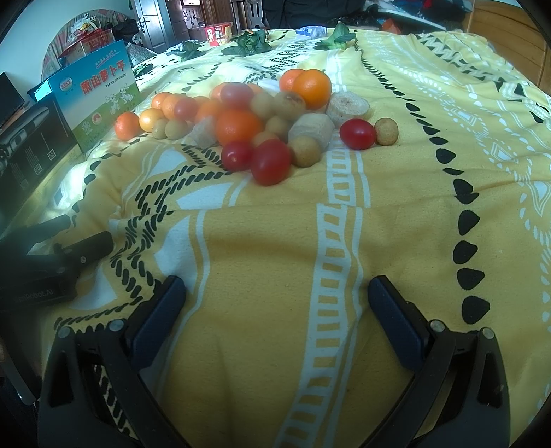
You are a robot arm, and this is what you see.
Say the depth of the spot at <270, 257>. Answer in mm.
101

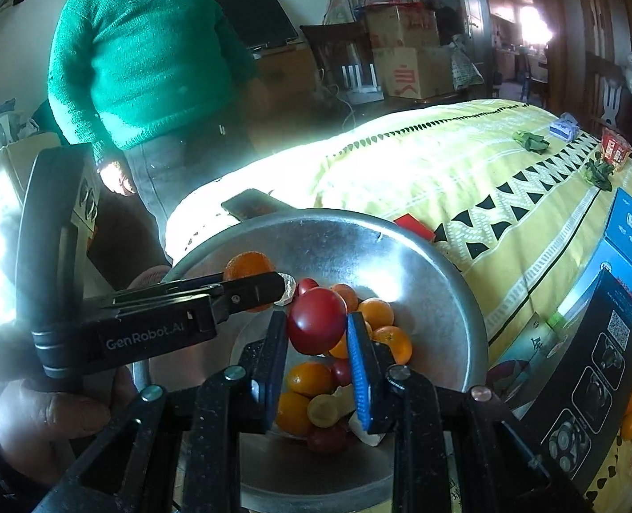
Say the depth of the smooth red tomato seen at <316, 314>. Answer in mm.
112

